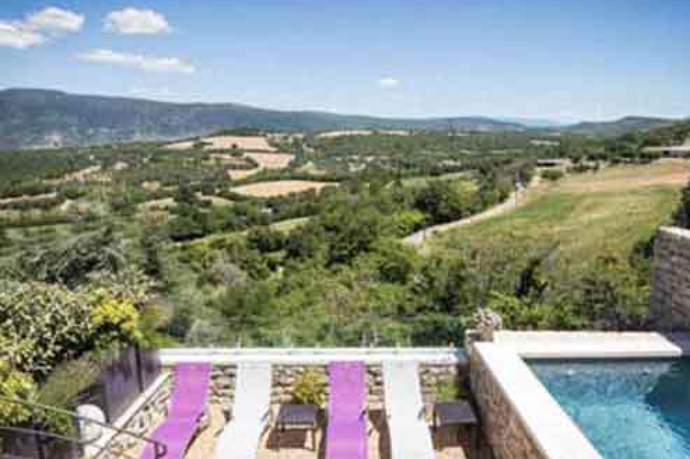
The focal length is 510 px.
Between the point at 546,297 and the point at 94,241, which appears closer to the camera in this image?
the point at 546,297

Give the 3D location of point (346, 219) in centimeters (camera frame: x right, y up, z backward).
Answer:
(12, 59, -3444)

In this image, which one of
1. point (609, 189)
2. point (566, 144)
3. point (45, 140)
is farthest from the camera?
point (566, 144)

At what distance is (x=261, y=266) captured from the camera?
2603 centimetres

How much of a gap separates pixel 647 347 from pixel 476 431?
3.30 metres

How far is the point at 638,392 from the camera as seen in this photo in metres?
6.67

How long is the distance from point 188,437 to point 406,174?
60032mm

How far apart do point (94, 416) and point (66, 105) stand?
8201 centimetres

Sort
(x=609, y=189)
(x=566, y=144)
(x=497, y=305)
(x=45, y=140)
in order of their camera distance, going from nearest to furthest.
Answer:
(x=497, y=305) → (x=609, y=189) → (x=45, y=140) → (x=566, y=144)

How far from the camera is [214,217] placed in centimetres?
3808

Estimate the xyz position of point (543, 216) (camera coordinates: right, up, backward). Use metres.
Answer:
(14.17, 0.85, -36.30)

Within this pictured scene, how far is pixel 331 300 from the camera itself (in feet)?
40.8

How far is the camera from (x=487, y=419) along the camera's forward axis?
6.16m

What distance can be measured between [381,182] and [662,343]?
48.9 m

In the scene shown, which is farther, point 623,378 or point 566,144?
point 566,144

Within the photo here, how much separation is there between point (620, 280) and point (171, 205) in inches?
1422

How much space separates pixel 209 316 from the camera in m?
8.89

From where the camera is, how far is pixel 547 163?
6533cm

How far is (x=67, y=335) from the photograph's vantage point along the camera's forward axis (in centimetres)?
622

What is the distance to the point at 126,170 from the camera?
5123 cm

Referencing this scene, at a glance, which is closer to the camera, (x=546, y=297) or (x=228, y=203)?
(x=546, y=297)

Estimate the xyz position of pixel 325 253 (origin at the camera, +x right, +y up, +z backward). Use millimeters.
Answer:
(-1143, -1545, -30479)

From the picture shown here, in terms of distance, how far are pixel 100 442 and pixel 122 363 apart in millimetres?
1078
